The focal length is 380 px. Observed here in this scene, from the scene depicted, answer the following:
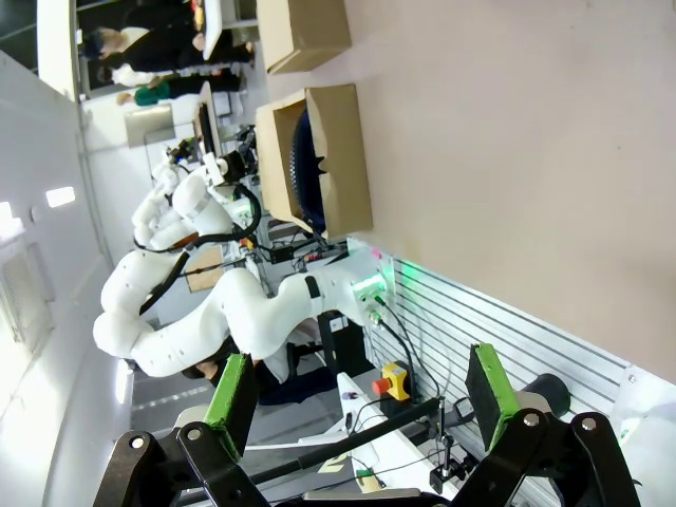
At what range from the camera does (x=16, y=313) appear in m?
2.142

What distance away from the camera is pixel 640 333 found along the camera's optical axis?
9.69 inches

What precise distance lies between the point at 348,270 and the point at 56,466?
271.4 centimetres

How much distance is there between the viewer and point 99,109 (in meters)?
5.046

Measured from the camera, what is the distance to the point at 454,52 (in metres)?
0.358

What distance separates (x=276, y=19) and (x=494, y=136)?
0.426 m

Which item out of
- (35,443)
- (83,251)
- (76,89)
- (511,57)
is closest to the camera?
(511,57)

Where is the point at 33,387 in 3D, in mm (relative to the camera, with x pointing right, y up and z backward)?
(-2230, -909, -2068)

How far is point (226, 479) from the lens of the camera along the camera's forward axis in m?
0.082

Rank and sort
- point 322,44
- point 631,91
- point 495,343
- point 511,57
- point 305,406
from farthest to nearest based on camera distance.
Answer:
point 305,406, point 495,343, point 322,44, point 511,57, point 631,91

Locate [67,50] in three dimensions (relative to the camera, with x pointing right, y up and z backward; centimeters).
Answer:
(-433.6, 339.6, -435.1)

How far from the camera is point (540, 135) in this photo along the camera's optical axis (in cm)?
29.9

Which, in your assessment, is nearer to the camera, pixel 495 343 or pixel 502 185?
pixel 502 185

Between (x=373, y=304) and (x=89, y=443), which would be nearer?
(x=373, y=304)

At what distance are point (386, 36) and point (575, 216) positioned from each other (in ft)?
1.113

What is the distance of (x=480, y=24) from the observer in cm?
31.2

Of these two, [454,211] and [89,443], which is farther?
[89,443]

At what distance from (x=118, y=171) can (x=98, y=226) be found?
946 millimetres

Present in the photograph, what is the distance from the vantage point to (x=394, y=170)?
1.756ft

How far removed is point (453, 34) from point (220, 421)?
41.1cm

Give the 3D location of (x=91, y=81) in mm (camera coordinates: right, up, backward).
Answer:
(-4060, 2972, -4901)

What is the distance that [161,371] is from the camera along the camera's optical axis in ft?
2.635

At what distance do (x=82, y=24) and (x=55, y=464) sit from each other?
645.0 cm
